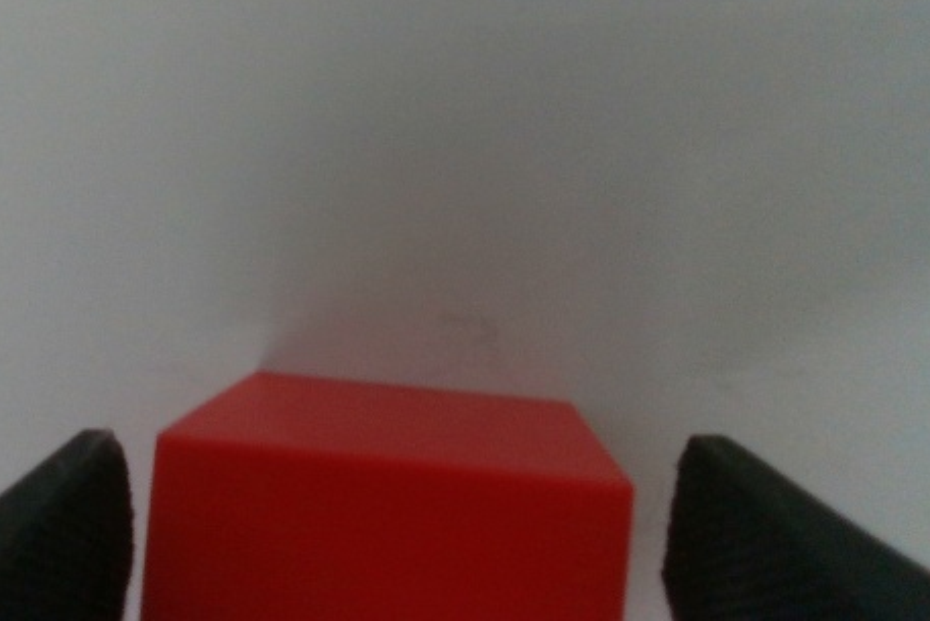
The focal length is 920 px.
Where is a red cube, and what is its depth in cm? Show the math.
Location: (361, 499)
Opposite edges: (153, 496), (631, 496)
Size in pixels = 631 - 153 = 478 px
Actual size ≈ 5.2 cm
Distance from the camera = focal length * actual size / size in pixels = 920 * 5.2 / 478 = 10.0 cm
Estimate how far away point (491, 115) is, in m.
0.149
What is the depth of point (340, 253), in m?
0.151
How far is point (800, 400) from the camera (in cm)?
14.3
